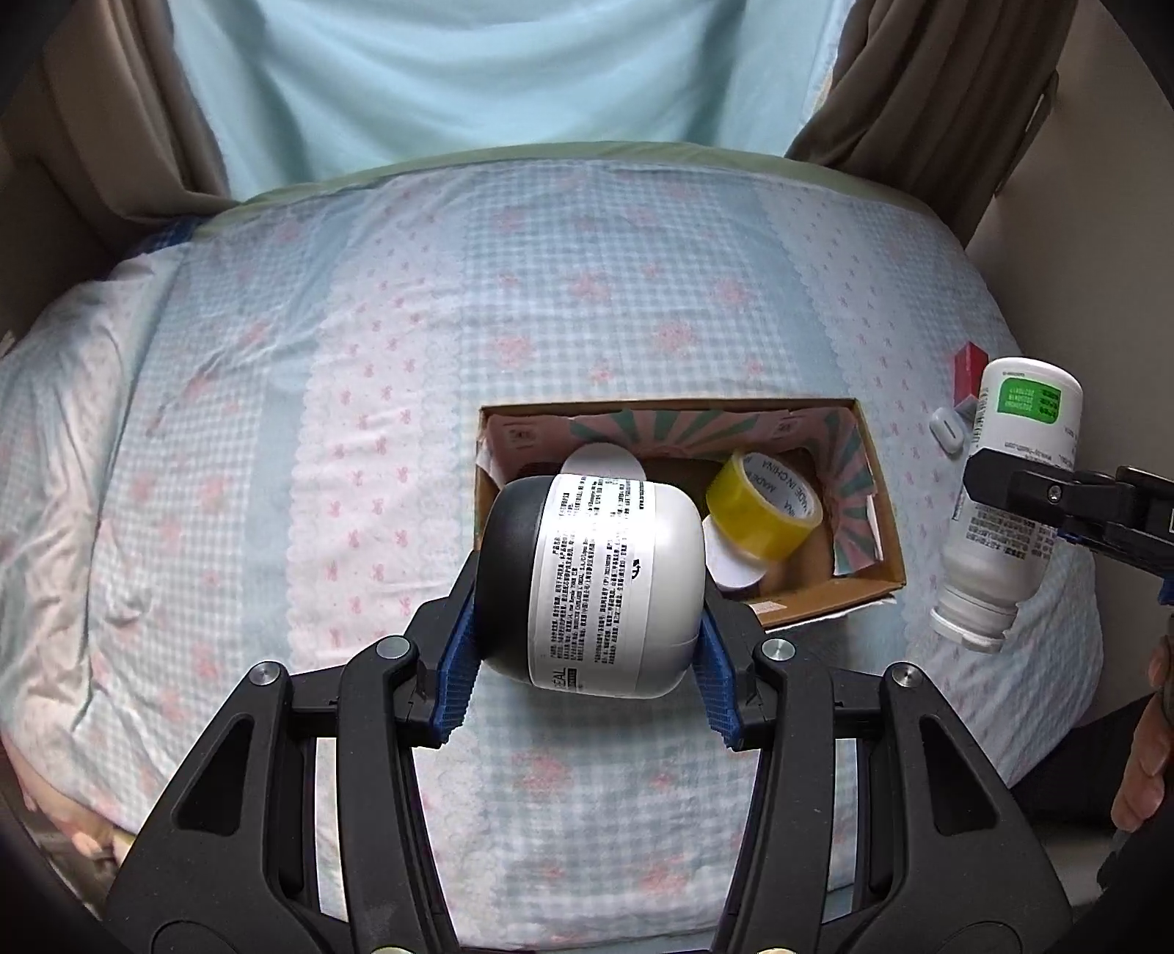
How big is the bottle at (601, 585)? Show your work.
Actual size ≈ 4.7 cm
Edges: (478, 570), (703, 598)
Apparent size = √((703 - 478)² + (598 - 570)²) = 227 px
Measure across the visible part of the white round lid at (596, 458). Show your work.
Actual size ≈ 5.7 cm
Edges: (567, 456), (639, 463)
Apparent size = √((639 - 567)² + (463 - 456)²) = 72 px
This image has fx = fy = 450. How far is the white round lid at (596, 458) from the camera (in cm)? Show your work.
Depth = focal length · actual size / apparent size = 450 · 5.7 / 72 = 35.6 cm
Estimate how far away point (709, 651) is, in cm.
8.3
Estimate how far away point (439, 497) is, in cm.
39.4
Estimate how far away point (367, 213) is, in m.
0.54
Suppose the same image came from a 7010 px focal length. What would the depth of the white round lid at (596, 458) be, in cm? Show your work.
Depth = focal length · actual size / apparent size = 7010 · 5.7 / 72 = 555.0 cm
